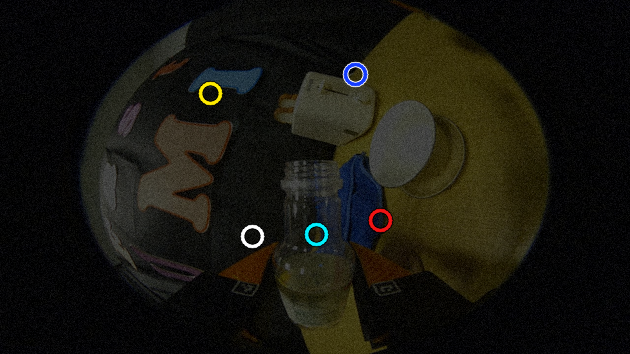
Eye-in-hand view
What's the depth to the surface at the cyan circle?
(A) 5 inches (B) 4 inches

(B) 4 inches

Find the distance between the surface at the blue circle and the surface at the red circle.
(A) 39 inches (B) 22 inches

(B) 22 inches

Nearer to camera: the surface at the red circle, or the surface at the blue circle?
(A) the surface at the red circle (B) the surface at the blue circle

(A) the surface at the red circle

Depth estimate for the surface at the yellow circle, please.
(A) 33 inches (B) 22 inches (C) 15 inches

(C) 15 inches

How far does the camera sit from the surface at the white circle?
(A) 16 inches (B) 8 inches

(A) 16 inches

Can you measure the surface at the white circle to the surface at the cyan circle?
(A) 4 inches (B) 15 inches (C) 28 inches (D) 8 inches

(B) 15 inches

